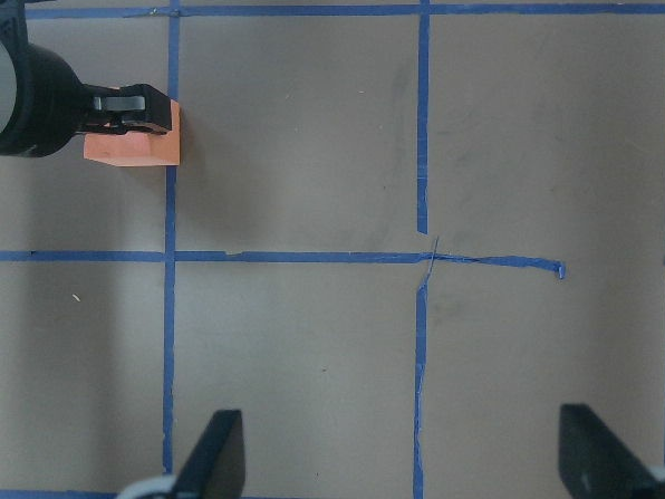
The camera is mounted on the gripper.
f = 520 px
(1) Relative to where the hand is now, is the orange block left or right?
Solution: Left.
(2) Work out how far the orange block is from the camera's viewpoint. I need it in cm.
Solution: 44 cm.
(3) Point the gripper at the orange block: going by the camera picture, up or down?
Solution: Up.
